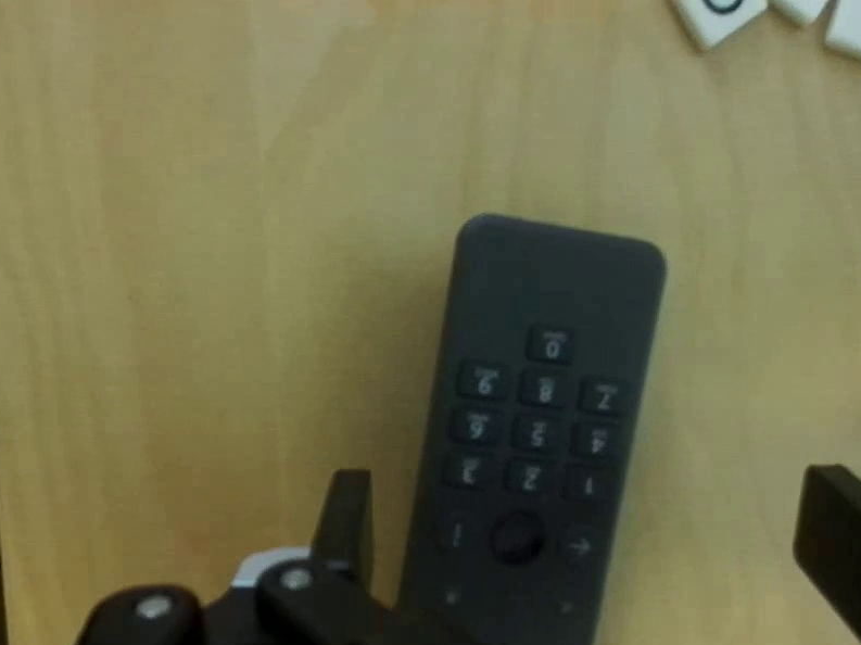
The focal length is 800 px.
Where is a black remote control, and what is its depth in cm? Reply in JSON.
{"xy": [553, 286], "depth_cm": 17.0}
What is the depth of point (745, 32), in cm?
20.2
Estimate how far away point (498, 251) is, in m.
0.17
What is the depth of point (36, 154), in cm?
18.2
